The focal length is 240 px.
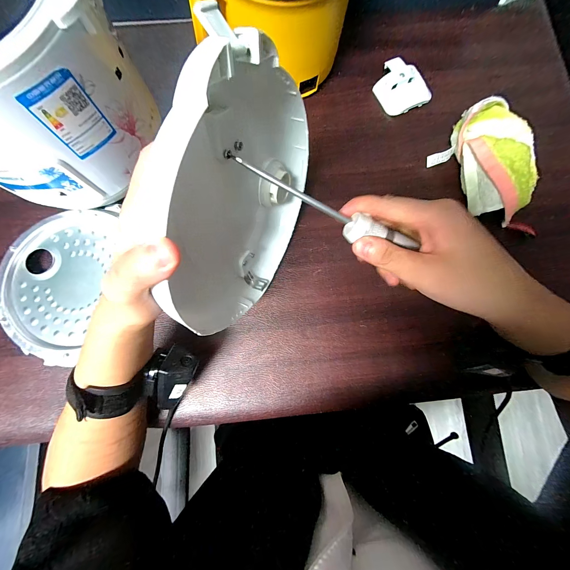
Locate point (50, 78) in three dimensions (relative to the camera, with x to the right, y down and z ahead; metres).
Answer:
(-0.179, -0.158, 0.187)

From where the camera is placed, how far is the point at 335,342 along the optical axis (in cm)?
31.3

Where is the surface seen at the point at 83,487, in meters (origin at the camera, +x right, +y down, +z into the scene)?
(-0.181, 0.182, 0.219)

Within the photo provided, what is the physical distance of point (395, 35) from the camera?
1.395 feet

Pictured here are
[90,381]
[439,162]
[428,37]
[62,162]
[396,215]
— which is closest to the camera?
[396,215]

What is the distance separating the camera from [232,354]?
1.018 ft

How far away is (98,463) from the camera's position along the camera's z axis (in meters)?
0.23

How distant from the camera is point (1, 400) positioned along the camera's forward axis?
0.971ft

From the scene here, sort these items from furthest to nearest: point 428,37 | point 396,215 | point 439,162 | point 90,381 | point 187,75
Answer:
point 428,37, point 439,162, point 90,381, point 396,215, point 187,75

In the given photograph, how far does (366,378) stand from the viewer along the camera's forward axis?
0.30 meters

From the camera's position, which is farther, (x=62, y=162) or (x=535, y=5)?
(x=535, y=5)

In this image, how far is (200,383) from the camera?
0.991ft

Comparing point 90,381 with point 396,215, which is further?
point 90,381

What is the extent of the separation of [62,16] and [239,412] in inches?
15.13

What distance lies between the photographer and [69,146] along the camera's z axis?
22.7cm

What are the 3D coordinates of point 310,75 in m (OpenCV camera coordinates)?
(0.036, -0.295, 0.344)

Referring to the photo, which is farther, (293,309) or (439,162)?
(439,162)

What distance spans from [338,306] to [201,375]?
0.640 feet

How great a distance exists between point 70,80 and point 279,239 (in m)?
0.23

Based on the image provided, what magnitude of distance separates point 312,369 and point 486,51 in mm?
583

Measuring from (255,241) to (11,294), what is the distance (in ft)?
1.01

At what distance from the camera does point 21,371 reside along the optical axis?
299mm
